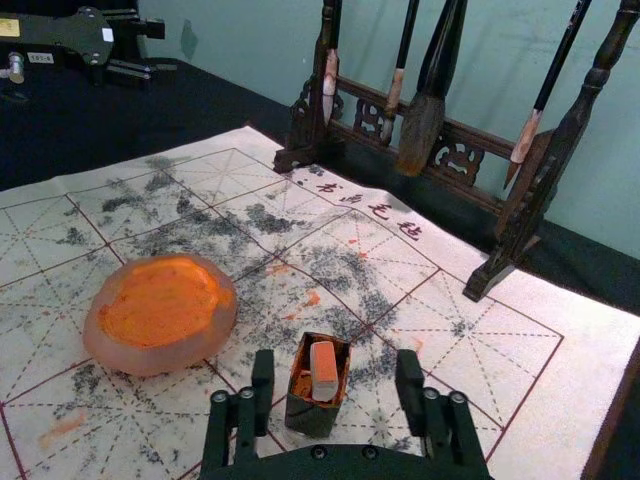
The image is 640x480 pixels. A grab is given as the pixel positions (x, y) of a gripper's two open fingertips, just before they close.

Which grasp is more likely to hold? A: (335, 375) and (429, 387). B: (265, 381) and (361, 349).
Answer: B

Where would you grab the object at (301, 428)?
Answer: [[276, 339], [358, 417]]

